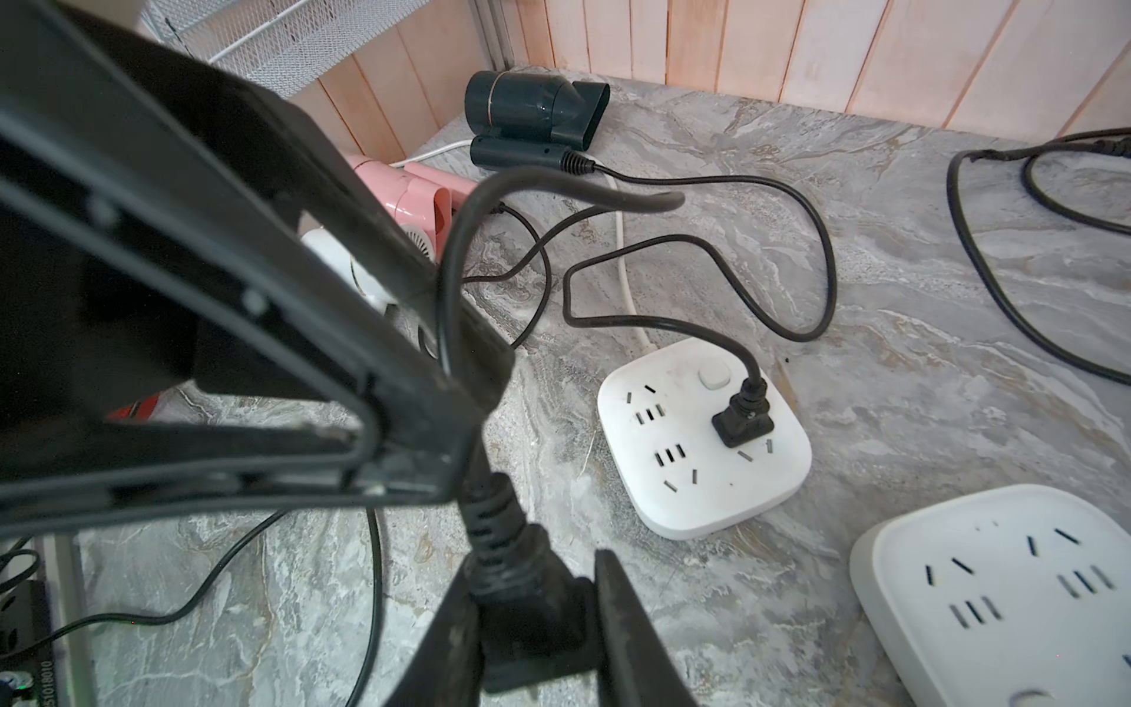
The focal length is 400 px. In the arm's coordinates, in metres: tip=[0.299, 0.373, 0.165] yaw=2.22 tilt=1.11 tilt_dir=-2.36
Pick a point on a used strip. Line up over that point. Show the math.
Used strip: pixel (704, 508)
Spot straight below the gripper: (545, 573)
Gap right in the image ≈ 0.053 m
Gap up in the image ≈ 0.043 m
Image right, in the arm's axes = (cos(yaw), sin(yaw)) = (cos(2.22), sin(2.22)) = (-0.605, 0.797)
Image up, in the arm's axes = (-sin(yaw), cos(yaw)) = (-0.797, -0.605)
Move = gap right * image right + gap up * image up = 0.053 * (-0.605, 0.797) + 0.043 * (-0.797, -0.605) = (-0.066, 0.016) m
Target = tip + move = (0.299, 0.373) + (-0.066, 0.016) = (0.233, 0.389) m
Length of the move = sqrt((-0.066)^2 + 0.016^2) = 0.068 m
Lined up before the move (within 0.02 m)? 0.068 >= 0.02, so no
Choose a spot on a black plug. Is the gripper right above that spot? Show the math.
Black plug: pixel (532, 631)
Spot straight below the gripper: (545, 573)
Gap right in the image ≈ 0.002 m
Gap up in the image ≈ -0.011 m
Image right, in the arm's axes = (cos(yaw), sin(yaw)) = (cos(2.22), sin(2.22)) = (-0.605, 0.797)
Image up, in the arm's axes = (-sin(yaw), cos(yaw)) = (-0.797, -0.605)
Move = gap right * image right + gap up * image up = 0.002 * (-0.605, 0.797) + (-0.011) * (-0.797, -0.605) = (0.008, 0.008) m
Target = tip + move = (0.299, 0.373) + (0.008, 0.008) = (0.307, 0.381) m
Length of the move = sqrt(0.008^2 + 0.008^2) = 0.011 m
Lined up (within 0.02 m)? 0.011 < 0.02, so yes
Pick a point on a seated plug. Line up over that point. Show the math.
Seated plug: pixel (741, 422)
Spot straight below the gripper: (545, 573)
Gap right in the image ≈ 0.077 m
Gap up in the image ≈ 0.075 m
Image right, in the arm's axes = (cos(yaw), sin(yaw)) = (cos(2.22), sin(2.22)) = (-0.605, 0.797)
Image up, in the arm's axes = (-sin(yaw), cos(yaw)) = (-0.797, -0.605)
Move = gap right * image right + gap up * image up = 0.077 * (-0.605, 0.797) + 0.075 * (-0.797, -0.605) = (-0.106, 0.016) m
Target = tip + move = (0.299, 0.373) + (-0.106, 0.016) = (0.193, 0.389) m
Length of the move = sqrt((-0.106)^2 + 0.016^2) = 0.107 m
Lined up before the move (within 0.02 m)? 0.107 >= 0.02, so no
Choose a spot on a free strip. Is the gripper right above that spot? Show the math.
Free strip: pixel (1003, 661)
Spot straight below the gripper: (545, 573)
Gap right in the image ≈ 0.148 m
Gap up in the image ≈ -0.015 m
Image right, in the arm's axes = (cos(yaw), sin(yaw)) = (cos(2.22), sin(2.22)) = (-0.605, 0.797)
Image up, in the arm's axes = (-sin(yaw), cos(yaw)) = (-0.797, -0.605)
Move = gap right * image right + gap up * image up = 0.148 * (-0.605, 0.797) + (-0.015) * (-0.797, -0.605) = (-0.078, 0.127) m
Target = tip + move = (0.299, 0.373) + (-0.078, 0.127) = (0.221, 0.500) m
Length of the move = sqrt((-0.078)^2 + 0.127^2) = 0.149 m
Lined up (within 0.02 m)? 0.149 >= 0.02, so no
